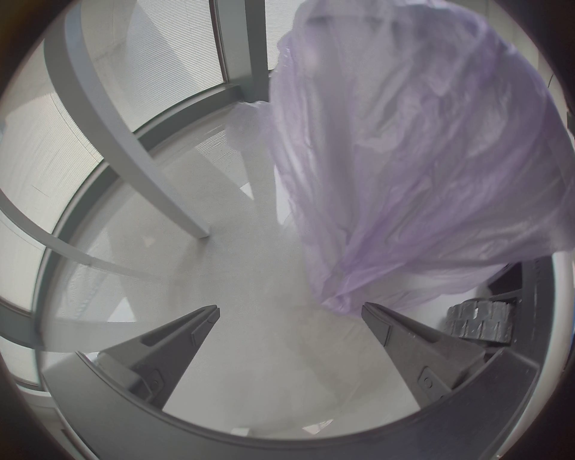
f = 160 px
depth of the surface at (x=411, y=298): 7.5 in.
the surface at (x=419, y=291) camera distance: 7.8 in.
dist the surface at (x=419, y=291) to the surface at (x=411, y=298): 0.9 in.
